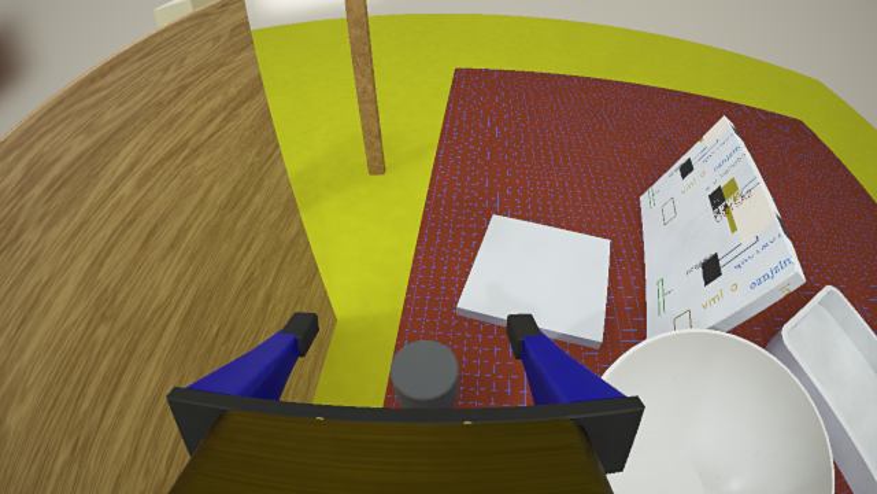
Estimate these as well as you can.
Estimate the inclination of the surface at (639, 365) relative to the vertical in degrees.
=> 11°
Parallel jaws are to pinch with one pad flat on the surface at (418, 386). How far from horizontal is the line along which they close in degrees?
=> 90°
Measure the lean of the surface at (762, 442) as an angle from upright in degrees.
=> 28°
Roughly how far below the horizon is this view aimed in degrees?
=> 45°
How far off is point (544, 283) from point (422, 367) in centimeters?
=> 11.2 cm
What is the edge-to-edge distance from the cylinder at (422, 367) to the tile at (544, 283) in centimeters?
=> 4.1 cm
